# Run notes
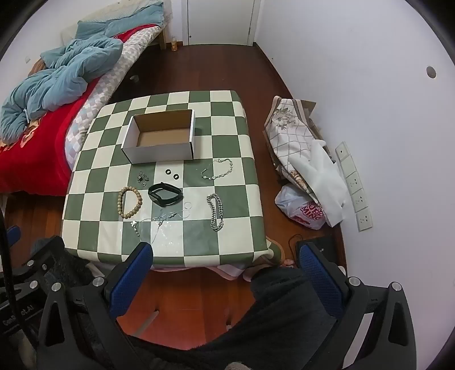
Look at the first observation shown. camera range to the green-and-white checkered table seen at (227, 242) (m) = 0.38
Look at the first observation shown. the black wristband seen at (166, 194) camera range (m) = 0.41
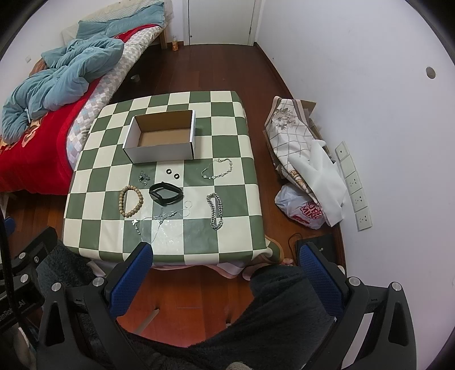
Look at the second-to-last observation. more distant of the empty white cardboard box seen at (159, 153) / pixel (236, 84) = pixel (236, 84)
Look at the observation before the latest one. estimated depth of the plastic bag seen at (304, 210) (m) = 0.75
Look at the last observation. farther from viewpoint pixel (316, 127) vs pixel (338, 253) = pixel (316, 127)
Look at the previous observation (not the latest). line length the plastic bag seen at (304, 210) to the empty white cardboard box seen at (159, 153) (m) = 0.65
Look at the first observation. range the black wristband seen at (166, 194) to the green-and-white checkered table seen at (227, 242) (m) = 0.19
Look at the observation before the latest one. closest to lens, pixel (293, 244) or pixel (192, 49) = pixel (293, 244)
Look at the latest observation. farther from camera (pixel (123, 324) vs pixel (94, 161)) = pixel (123, 324)
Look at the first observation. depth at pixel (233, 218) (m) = 0.40
